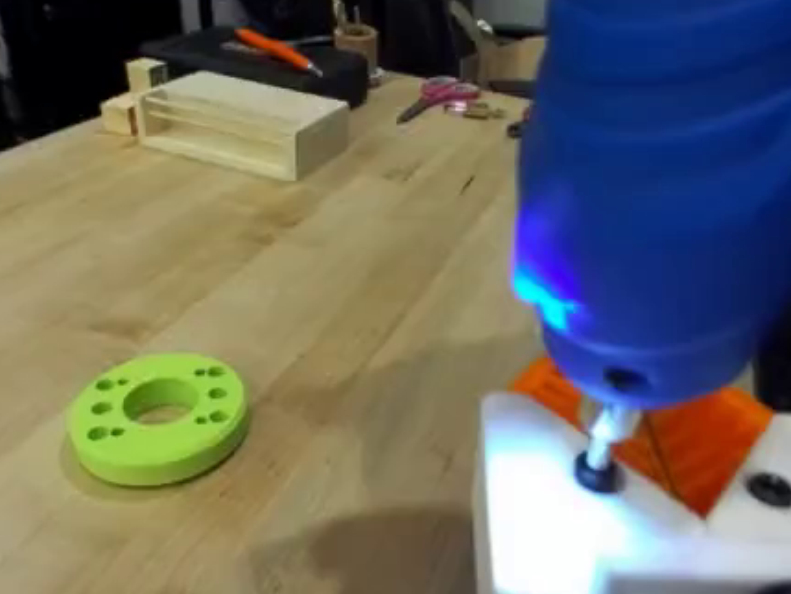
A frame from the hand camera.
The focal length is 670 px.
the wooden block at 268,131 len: 0.211 m
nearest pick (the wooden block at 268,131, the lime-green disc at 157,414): the lime-green disc
